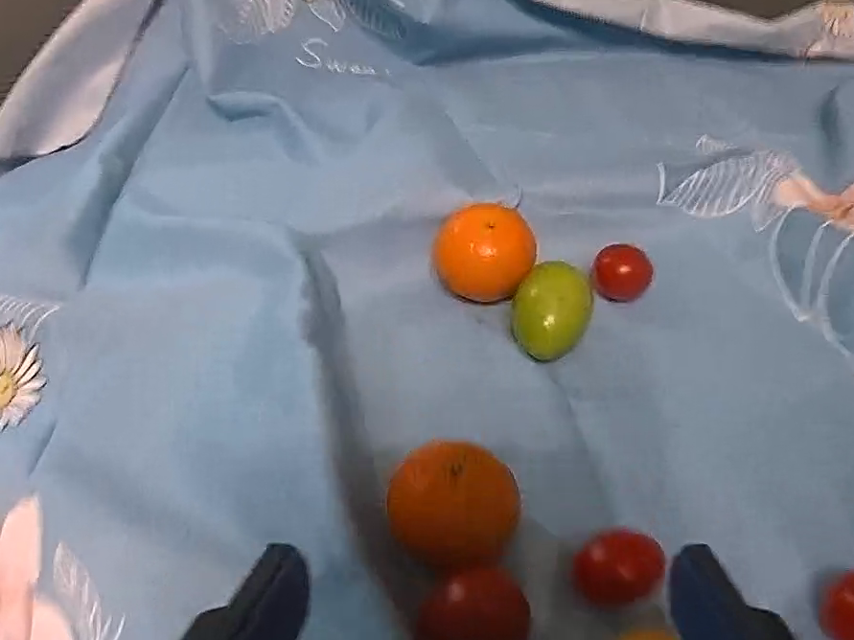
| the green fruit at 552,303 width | 30 mm |
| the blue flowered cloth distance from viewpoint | 199 mm |
